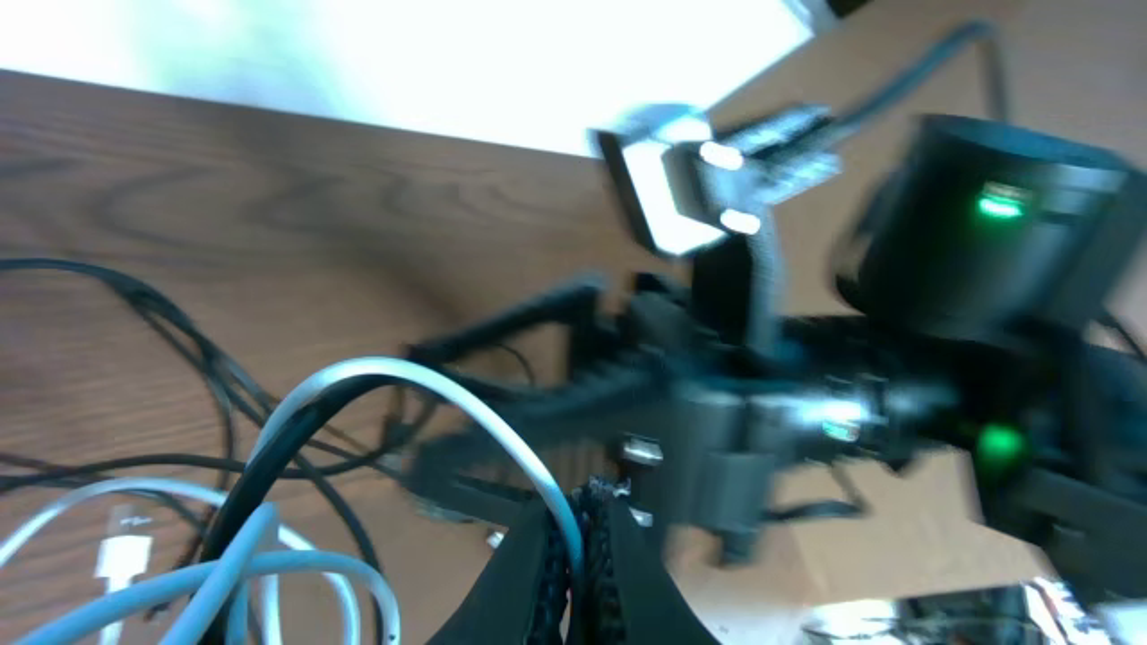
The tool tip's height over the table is 14.1 in.
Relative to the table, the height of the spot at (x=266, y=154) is 0.0 in.
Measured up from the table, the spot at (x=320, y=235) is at 0.0 in.
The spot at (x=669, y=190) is 14.4 in above the table.
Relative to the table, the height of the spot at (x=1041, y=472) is 16.2 in.
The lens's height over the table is 16.8 in.
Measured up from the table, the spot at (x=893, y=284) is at 15.7 in.
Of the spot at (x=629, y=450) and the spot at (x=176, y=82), the spot at (x=176, y=82) is lower.
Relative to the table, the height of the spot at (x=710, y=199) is 14.7 in.
